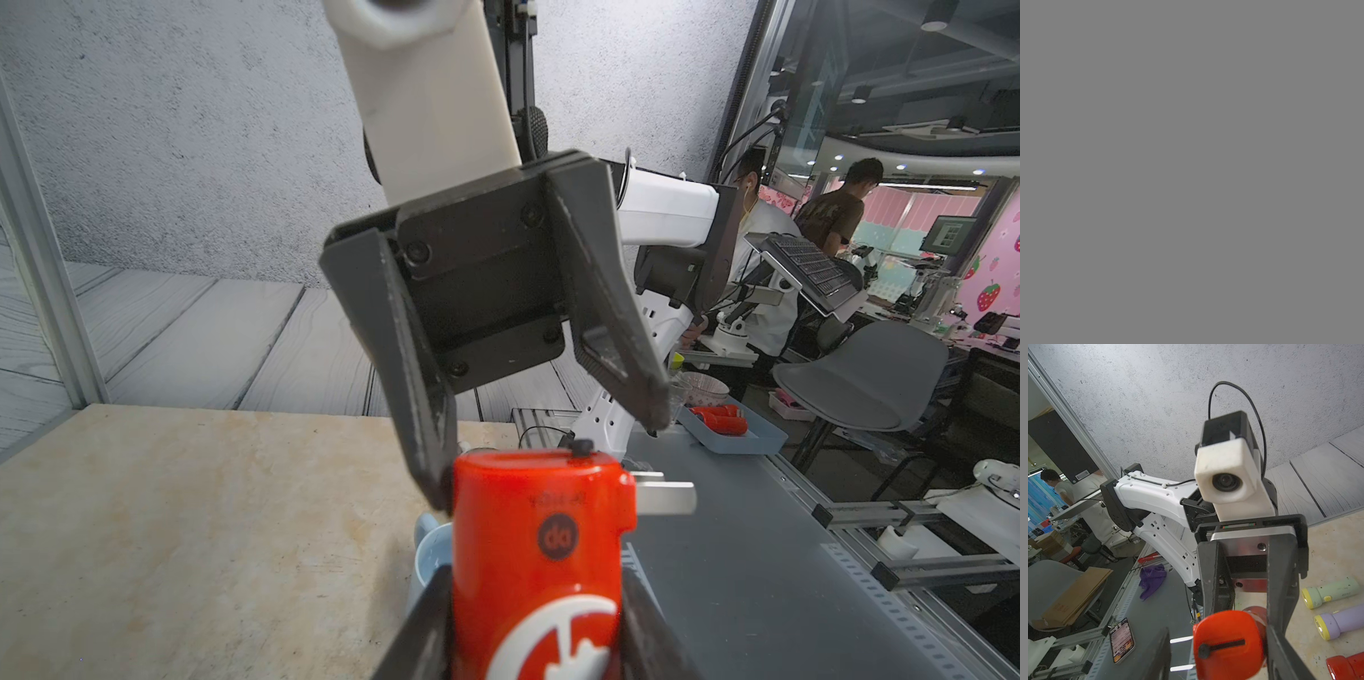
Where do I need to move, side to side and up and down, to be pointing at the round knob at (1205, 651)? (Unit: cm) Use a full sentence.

The in-plane displacement between the gripper axis and the round knob at (1205, 651) amounts to 0.8 centimeters to the left and 0.7 centimeters down.

